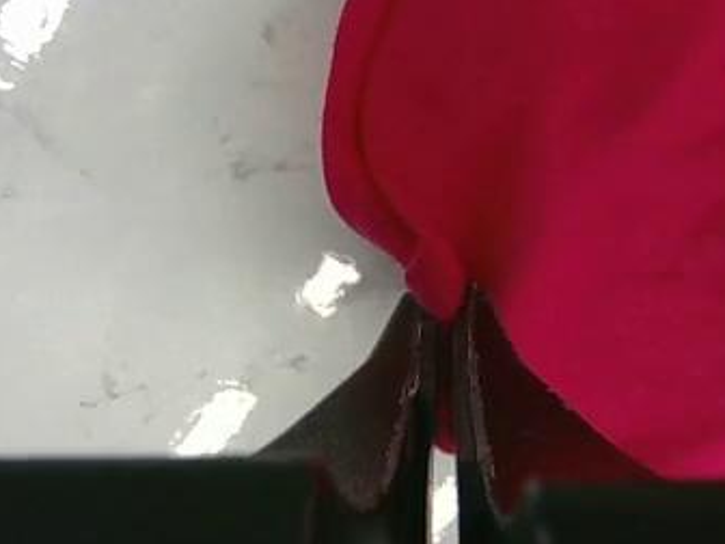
Could you estimate how far the surface at [184, 426] is from the camera?
[A] 17.4 cm [B] 11.6 cm
Answer: A
Tell me how far into the scene the surface at [488, 156] sits, measured from the camera.
[A] 7.8 cm [B] 24.2 cm [C] 4.4 cm [D] 13.7 cm
Answer: D
How far from the camera would you say the surface at [18, 359] is?
[A] 10.0 cm [B] 26.5 cm [C] 16.3 cm
Answer: C
